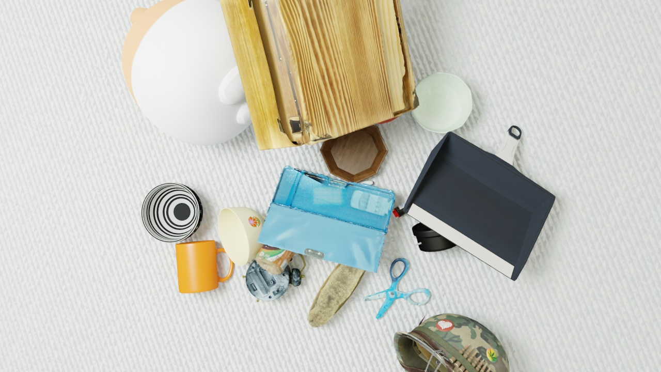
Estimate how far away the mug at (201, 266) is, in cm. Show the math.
Edges: (176, 266), (234, 266)
Physical size parallel to the image plane ~ 11.7 cm
Size in the image = 234 - 176 = 58 px
Focal length ~ 470 px
Distance = focal length * physical size / size in the image = 470 * 11.7 / 58 = 94.8 cm
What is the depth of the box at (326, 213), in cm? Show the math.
Edges: (270, 203), (387, 232)
Physical size parallel to the image plane ~ 22.8 cm
Size in the image = sqrt((387 - 270)**2 + (232 - 203)**2) = 121 px
Distance = focal length * physical size / size in the image = 470 * 22.8 / 121 = 88.6 cm
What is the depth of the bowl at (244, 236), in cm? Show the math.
Edges: (241, 207), (241, 266)
Physical size parallel to the image plane ~ 11.7 cm
Size in the image = 266 - 207 = 59 px
Distance = focal length * physical size / size in the image = 470 * 11.7 / 59 = 93.2 cm
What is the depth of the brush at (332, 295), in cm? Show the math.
Edges: (353, 267), (311, 326)
Physical size parallel to the image plane ~ 14.4 cm
Size in the image = sqrt((353 - 311)**2 + (326 - 267)**2) = 72 px
Distance = focal length * physical size / size in the image = 470 * 14.4 / 72 = 94.0 cm
